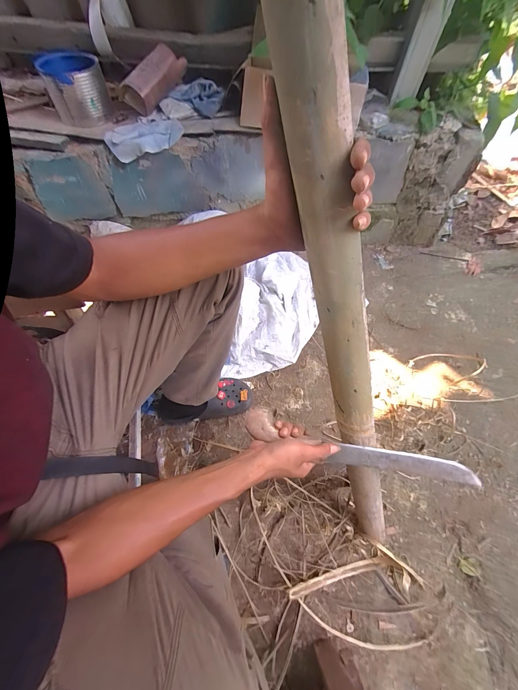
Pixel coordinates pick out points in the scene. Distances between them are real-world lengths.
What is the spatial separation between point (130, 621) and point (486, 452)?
0.875 m

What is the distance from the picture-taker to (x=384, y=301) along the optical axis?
959 mm

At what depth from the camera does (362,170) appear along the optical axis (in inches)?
8.32

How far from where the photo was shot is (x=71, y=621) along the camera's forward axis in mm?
290

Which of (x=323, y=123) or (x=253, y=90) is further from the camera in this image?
(x=253, y=90)

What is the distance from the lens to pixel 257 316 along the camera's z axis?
0.843 metres

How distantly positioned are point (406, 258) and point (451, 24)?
62.3 cm

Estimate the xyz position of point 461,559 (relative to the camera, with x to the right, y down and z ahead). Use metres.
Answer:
(0.472, 0.499, 0.626)

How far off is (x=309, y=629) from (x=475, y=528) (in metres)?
0.457

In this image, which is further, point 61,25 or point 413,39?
point 61,25

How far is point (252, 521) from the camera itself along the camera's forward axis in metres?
0.642

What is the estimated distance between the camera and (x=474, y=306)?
95.2 centimetres

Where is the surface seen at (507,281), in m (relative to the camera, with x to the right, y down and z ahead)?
(0.927, -0.236, 1.003)

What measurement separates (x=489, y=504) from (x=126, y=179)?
1348 millimetres

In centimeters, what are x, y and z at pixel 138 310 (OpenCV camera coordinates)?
(-17.3, -4.9, 38.6)

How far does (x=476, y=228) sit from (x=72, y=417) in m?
1.533

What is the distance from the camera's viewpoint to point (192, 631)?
289 mm

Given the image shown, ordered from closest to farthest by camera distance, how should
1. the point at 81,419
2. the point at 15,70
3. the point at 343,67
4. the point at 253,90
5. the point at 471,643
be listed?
the point at 343,67, the point at 81,419, the point at 471,643, the point at 253,90, the point at 15,70

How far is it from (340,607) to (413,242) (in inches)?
46.05

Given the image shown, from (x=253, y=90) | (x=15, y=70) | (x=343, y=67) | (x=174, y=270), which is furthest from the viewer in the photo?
(x=15, y=70)

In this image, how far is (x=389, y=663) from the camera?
0.539 meters

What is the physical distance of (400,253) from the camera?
106.4 centimetres

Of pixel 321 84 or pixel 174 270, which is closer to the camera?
pixel 321 84
